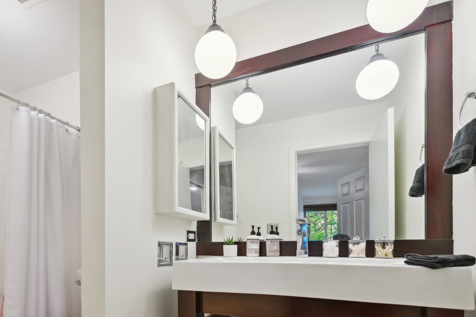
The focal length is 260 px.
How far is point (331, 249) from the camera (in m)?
1.253
